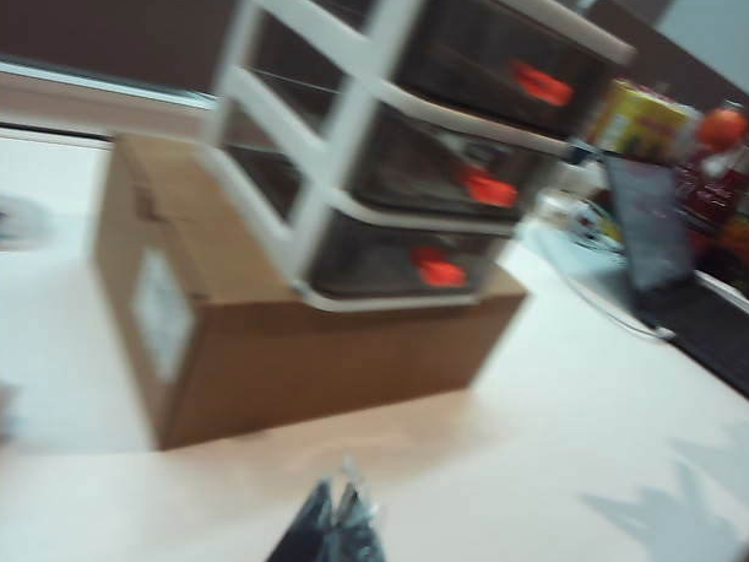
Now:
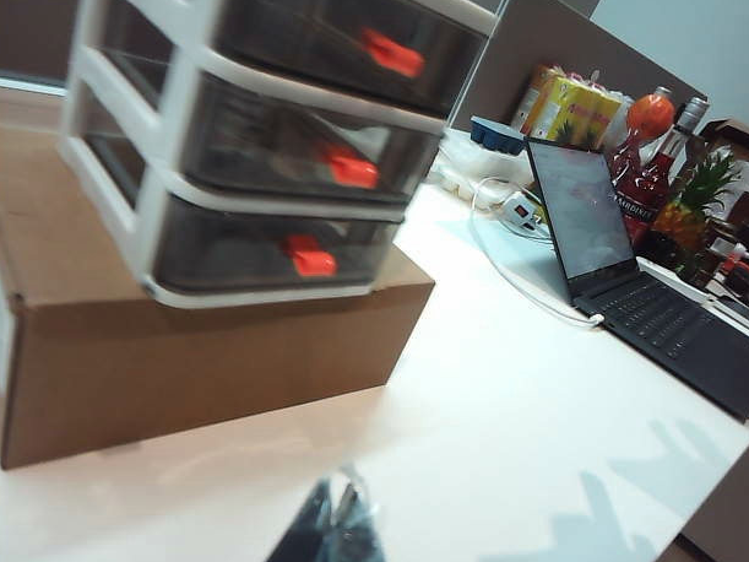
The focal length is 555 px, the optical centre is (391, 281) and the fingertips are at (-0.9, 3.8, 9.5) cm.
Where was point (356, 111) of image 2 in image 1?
[503, 136]
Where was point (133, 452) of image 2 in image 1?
[260, 440]
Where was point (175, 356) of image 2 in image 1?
[310, 354]
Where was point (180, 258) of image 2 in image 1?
[333, 266]
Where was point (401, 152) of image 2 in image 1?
[520, 171]
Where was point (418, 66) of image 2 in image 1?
[568, 97]
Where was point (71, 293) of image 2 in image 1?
[241, 294]
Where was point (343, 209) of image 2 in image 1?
[469, 224]
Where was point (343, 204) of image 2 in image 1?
[468, 219]
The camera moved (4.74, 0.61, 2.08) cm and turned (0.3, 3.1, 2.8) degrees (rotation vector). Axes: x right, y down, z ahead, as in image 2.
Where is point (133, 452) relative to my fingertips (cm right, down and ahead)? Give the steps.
Same point in image 1: (260, 440)
Lens distortion: small
Corrected for the turn = (260, 440) rotated by (-0.3, -3.1, -2.8) degrees = (236, 452)
Disparity in x = 236 - 133 = 103 px
Pixels from centre = 236 - 391 = -155 px
Depth = (focal length · move right - pixels from centre · move ahead) / disparity = (555 · 4.74 - (-155) · 2.08) / 103 = (2630.7 - (-322.4)) / 103 = 2953.1 / 103 = 28.7 cm
Right of the camera = (x - centre x) · depth / focal length = (133 - 391) · 28.7 / 555 = -13.3 cm
Down from the camera = (y - centre y) · depth / focal length = (452 - 281) · 28.7 / 555 = 8.8 cm
Offset = (right, down, depth) - fingertips = (-13.3, 8.8, 28.7) - (-0.9, 3.8, 9.5) = (-12.4, 5.0, 19.2) cm
Between the fingers? no
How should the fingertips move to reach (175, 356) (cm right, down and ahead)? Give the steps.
Same point in image 1: (310, 354)
Lens distortion: small
Corrected for the turn = (310, 354) rotated by (-0.3, -3.1, -2.8) degrees = (283, 362)
Disparity in x = 283 - 175 = 108 px
Pixels from centre = 283 - 391 = -108 px
Depth = (focal length · move right - pixels from centre · move ahead) / disparity = (555 · 4.74 - (-108) · 2.08) / 108 = (2630.7 - (-224.64)) / 108 = 2855.34 / 108 = 26.4 cm
Right of the camera = (x - centre x) · depth / focal length = (175 - 391) · 26.4 / 555 = -10.3 cm
Down from the camera = (y - centre y) · depth / focal length = (356 - 281) · 26.4 / 555 = 3.6 cm
Offset = (right, down, depth) - fingertips = (-10.3, 3.6, 26.4) - (-0.9, 3.8, 9.5) = (-9.4, -0.2, 16.9) cm
Between the fingers? no
